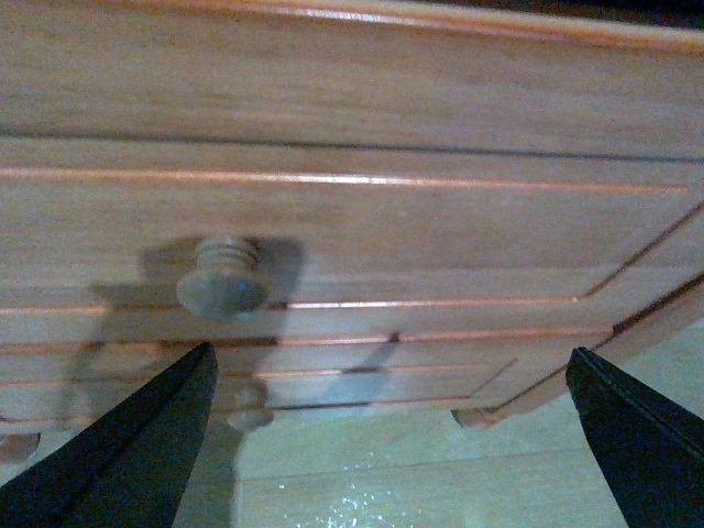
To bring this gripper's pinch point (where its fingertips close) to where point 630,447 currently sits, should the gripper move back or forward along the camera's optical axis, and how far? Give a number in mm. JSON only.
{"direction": "back", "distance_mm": 21}

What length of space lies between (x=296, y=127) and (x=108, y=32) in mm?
34

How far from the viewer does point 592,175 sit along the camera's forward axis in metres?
0.106

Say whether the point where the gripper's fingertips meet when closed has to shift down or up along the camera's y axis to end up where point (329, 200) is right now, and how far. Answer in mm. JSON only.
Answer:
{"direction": "up", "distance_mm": 38}

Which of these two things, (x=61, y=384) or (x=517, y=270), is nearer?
(x=517, y=270)

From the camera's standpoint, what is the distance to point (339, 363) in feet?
0.670

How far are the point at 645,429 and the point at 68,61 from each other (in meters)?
0.116

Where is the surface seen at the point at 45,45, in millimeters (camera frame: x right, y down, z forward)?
(-48, -35, 68)

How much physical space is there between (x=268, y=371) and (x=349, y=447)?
23.1 cm

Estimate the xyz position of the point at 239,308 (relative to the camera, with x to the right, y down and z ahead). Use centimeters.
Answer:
(-2.9, 1.0, 11.2)

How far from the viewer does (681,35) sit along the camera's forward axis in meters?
0.078

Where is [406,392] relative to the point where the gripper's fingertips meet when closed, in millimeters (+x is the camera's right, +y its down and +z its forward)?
(23, 50, 154)

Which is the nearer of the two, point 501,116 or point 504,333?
point 501,116

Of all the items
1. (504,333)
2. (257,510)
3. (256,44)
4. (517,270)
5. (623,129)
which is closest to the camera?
(256,44)

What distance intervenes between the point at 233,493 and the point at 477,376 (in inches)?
9.77

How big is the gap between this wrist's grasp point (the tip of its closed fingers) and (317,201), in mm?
42

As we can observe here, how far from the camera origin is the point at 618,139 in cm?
9.7

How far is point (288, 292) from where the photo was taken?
0.462 ft

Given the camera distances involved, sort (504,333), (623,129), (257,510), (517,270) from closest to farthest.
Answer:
1. (623,129)
2. (517,270)
3. (504,333)
4. (257,510)

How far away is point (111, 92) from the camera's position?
76 mm

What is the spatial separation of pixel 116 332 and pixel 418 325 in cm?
11.2

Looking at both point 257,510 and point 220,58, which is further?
point 257,510

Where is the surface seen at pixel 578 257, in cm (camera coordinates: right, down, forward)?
(7.2, -0.4, 13.9)

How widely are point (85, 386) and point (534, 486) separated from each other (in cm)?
38.8

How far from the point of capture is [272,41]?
7.2 cm

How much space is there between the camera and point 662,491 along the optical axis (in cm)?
7.4

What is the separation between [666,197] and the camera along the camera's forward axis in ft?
0.382
